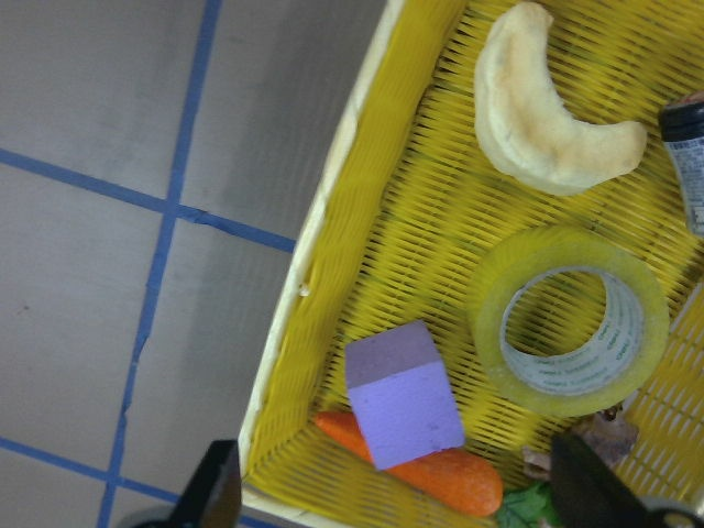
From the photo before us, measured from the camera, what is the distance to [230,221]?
35.5 centimetres

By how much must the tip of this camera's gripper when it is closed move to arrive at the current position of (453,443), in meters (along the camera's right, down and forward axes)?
(0.048, 0.050, 0.148)

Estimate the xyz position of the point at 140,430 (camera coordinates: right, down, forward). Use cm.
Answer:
(-17.0, 13.1, 40.6)

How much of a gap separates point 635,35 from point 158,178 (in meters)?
0.312

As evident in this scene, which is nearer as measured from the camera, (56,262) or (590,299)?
(590,299)

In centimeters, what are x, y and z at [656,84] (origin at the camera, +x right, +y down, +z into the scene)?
(18.2, -10.9, 30.5)

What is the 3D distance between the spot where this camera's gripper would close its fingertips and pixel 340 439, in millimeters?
206

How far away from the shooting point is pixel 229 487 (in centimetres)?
13.3

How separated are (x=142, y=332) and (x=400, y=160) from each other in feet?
0.752

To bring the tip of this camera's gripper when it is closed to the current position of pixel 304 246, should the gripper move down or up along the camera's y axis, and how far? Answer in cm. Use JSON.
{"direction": "up", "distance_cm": 6.8}

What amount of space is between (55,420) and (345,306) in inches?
10.26

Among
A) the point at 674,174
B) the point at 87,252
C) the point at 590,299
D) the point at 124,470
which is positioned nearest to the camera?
the point at 674,174

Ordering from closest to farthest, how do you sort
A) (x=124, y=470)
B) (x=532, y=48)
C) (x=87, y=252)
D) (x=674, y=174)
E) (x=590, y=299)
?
(x=532, y=48) < (x=674, y=174) < (x=590, y=299) < (x=87, y=252) < (x=124, y=470)

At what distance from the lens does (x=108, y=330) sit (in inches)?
15.13

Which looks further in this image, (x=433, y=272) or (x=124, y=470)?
(x=124, y=470)

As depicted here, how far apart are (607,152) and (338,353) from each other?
0.212 meters

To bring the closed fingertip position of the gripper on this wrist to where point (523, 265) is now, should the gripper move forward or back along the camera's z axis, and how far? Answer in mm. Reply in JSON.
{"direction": "forward", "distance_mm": 133}

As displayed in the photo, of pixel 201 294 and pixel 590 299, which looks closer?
pixel 590 299

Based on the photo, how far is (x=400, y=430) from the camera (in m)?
0.303

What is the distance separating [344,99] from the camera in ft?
1.074

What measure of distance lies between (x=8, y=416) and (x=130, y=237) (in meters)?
0.194

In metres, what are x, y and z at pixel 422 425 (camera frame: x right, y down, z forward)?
(0.041, 0.094, 0.302)

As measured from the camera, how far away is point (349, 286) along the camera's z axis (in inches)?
13.45

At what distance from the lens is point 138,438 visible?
1.339 feet

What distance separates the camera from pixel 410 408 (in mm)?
299

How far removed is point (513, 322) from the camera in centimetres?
35.2

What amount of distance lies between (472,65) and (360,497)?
0.289 meters
